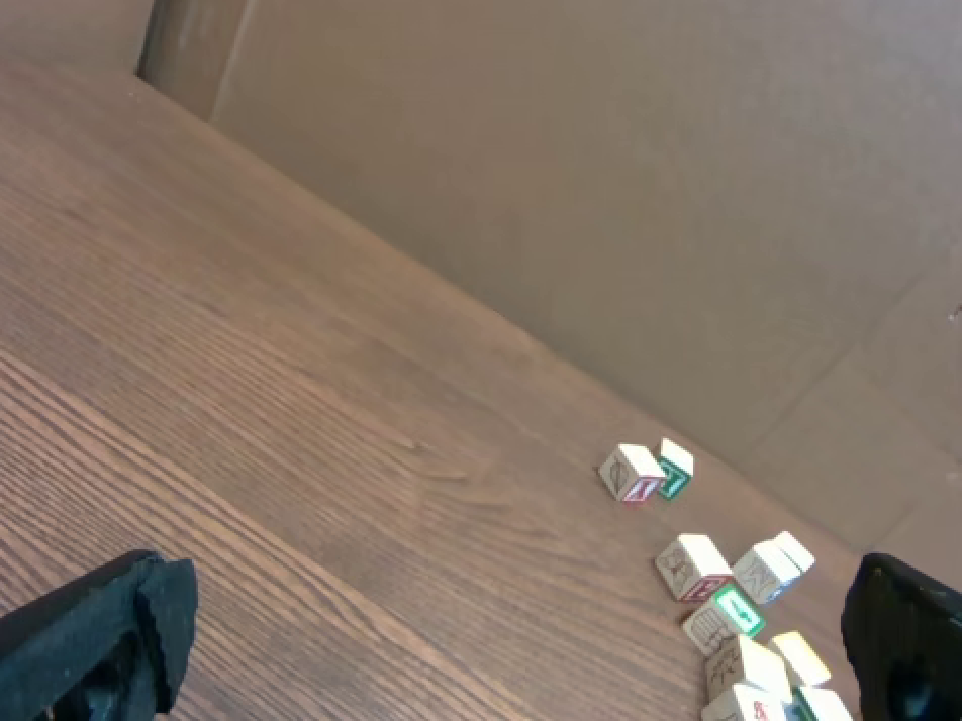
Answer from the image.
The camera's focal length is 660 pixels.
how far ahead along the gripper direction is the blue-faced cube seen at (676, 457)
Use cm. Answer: About 35cm
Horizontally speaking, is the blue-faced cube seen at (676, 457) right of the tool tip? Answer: Yes
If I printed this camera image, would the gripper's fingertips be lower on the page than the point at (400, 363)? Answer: Yes
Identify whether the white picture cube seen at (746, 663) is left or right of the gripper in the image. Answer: Right
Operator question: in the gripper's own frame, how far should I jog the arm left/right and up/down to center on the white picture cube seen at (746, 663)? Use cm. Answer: 13cm to the right, 23cm down
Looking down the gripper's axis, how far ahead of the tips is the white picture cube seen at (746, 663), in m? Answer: About 0.17m
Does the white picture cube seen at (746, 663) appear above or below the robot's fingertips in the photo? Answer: Below
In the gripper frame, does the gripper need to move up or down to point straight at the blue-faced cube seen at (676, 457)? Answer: Down
